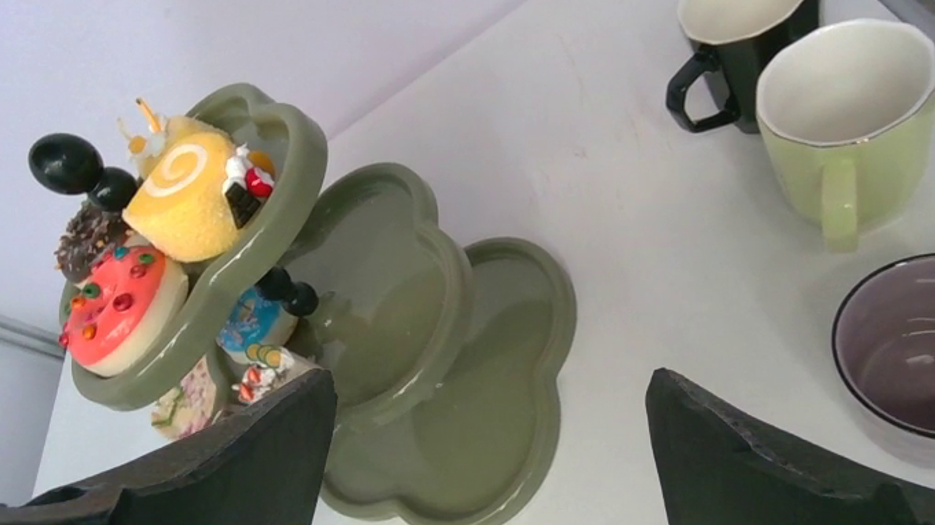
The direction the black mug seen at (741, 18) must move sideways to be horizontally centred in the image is left.
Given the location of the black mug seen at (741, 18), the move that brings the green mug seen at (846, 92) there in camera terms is 49 mm left, 57 mm up and 28 mm forward.
